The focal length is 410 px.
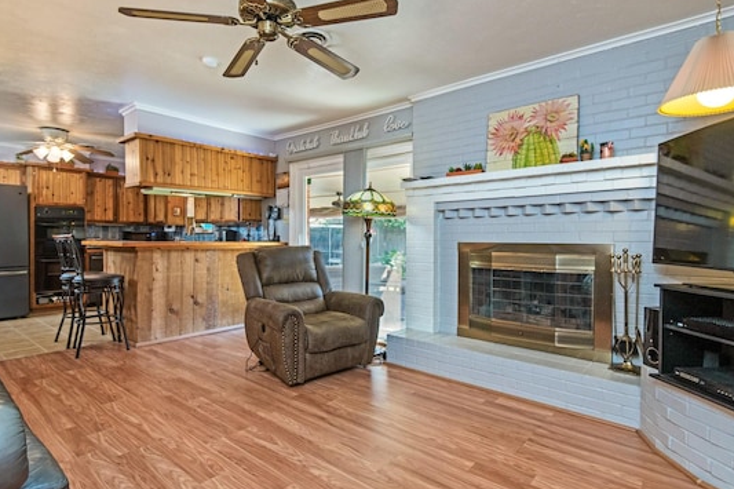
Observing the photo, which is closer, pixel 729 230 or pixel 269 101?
pixel 729 230

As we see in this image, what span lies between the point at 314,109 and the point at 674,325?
12.1 ft

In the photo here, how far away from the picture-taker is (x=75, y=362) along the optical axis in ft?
11.6

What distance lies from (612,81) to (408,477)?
2.93 meters

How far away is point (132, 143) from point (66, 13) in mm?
2012

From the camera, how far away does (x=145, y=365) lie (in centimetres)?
350

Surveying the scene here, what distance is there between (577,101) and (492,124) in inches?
26.0

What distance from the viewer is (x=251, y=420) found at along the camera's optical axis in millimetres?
2478

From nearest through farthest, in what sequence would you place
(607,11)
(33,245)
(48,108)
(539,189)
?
1. (607,11)
2. (539,189)
3. (48,108)
4. (33,245)

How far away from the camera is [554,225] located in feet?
10.5

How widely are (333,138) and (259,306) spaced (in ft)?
8.07

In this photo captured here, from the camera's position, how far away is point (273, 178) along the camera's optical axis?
18.4ft

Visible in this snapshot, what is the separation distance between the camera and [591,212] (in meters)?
3.03

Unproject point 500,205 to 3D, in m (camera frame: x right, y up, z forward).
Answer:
(1.10, 0.32, 3.39)

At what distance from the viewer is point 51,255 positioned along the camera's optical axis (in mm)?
6067

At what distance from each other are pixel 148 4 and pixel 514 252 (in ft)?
10.3

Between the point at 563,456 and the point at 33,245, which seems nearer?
the point at 563,456

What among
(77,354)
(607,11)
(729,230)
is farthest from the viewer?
(77,354)

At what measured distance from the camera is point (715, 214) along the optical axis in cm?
207

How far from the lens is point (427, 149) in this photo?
3935mm

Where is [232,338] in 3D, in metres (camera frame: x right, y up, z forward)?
(-1.50, -1.04, 4.53)

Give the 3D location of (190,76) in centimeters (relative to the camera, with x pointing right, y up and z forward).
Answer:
(-155, 148, 358)
